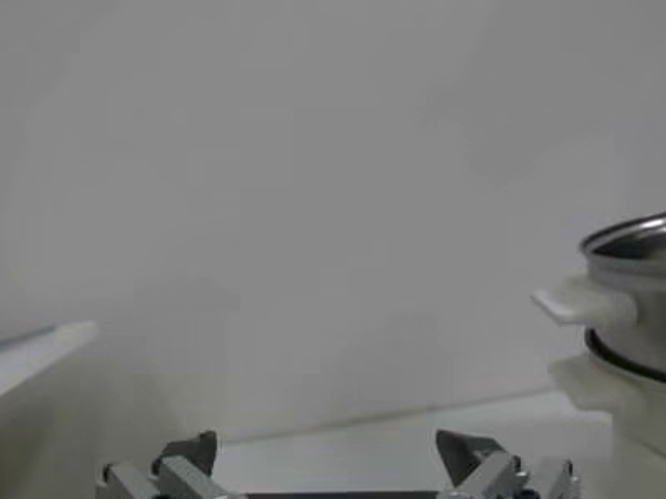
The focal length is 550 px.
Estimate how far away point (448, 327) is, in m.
0.693
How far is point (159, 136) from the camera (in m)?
0.668
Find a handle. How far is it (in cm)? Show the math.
Position in the image: (581, 304)
Opposite edges: (533, 296), (636, 306)
Apparent size = sqrt((636 - 533)^2 + (306 - 296)^2) = 103 px
Real size: about 7.1 cm
Depth = focal length * real size / apparent size = 550 * 7.1 / 103 = 37.9 cm
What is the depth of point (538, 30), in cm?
61.6
